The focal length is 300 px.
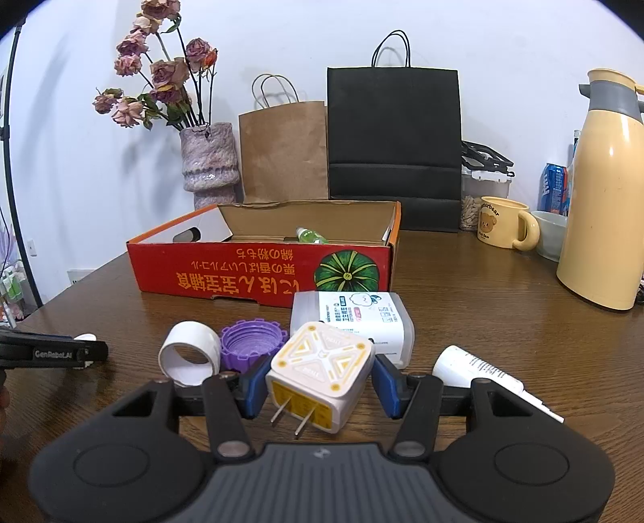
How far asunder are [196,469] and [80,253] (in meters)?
1.31

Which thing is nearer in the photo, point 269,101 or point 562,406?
point 562,406

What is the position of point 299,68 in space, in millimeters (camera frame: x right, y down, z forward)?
(-55, -504, 543)

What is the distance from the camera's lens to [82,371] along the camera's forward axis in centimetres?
20.7

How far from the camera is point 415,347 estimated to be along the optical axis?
0.777 feet

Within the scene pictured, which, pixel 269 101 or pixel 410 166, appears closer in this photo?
pixel 410 166

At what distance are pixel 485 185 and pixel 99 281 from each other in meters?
0.72

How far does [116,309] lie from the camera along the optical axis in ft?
1.03

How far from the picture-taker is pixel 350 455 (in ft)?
0.18

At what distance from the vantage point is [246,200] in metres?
0.66

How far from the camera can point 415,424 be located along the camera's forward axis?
0.07m

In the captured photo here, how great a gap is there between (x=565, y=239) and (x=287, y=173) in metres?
0.53

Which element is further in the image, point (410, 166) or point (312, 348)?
point (410, 166)

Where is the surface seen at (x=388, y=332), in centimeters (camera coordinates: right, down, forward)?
(4.2, 2.8, 19.2)

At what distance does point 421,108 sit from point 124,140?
32.63 inches

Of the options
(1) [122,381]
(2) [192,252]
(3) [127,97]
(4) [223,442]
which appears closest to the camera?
(4) [223,442]

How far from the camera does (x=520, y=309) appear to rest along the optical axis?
0.28 metres

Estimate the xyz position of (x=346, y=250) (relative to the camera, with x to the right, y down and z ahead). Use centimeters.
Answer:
(2.0, -3.4, 25.4)

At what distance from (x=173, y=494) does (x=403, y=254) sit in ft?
1.42

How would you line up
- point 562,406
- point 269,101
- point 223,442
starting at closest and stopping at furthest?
point 223,442
point 562,406
point 269,101

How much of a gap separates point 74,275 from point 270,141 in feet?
3.52

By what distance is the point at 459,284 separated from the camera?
33.5 cm

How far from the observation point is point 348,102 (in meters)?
0.48
